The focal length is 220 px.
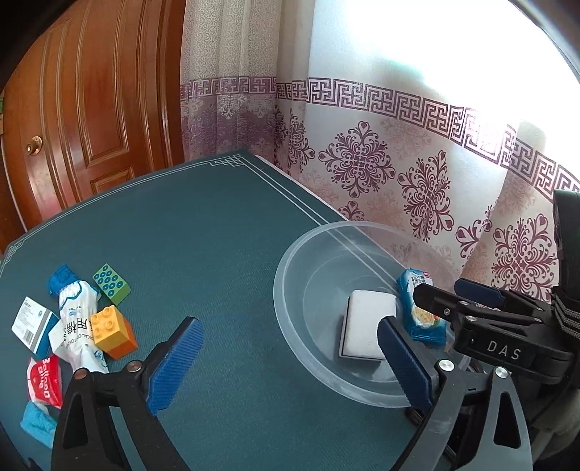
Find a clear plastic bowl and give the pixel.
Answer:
(290,290)

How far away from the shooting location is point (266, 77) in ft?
1.37

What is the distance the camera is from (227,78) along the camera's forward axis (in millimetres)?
382

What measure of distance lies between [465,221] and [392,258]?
11.6 centimetres

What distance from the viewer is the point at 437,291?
13.4 centimetres

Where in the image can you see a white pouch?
(78, 326)

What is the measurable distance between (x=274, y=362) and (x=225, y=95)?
54.3 centimetres

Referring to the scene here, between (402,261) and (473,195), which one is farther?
(402,261)

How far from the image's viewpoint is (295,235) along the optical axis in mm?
308

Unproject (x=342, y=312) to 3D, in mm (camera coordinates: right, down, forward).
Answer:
(53, 60, 222)

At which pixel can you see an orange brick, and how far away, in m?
[112, 330], 0.138 m

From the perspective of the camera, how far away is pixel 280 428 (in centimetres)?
13.6

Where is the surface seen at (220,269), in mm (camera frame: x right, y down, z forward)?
(-83, 17, 252)

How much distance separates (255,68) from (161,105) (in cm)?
45.3

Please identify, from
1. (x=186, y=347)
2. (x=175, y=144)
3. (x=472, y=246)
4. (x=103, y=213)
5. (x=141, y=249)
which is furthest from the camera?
(x=175, y=144)

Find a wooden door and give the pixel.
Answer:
(91,109)

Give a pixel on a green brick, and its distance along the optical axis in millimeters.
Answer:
(111, 288), 192 millimeters

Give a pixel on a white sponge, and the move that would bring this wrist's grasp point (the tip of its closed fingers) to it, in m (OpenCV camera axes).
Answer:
(370, 326), offset (0.066, 0.026, 0.042)

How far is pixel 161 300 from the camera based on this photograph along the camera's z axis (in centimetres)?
21.1

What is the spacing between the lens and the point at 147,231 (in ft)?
0.95

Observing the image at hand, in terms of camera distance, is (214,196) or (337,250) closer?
(337,250)

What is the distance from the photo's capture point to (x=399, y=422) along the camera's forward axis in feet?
0.45

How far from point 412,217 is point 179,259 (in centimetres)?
34.7
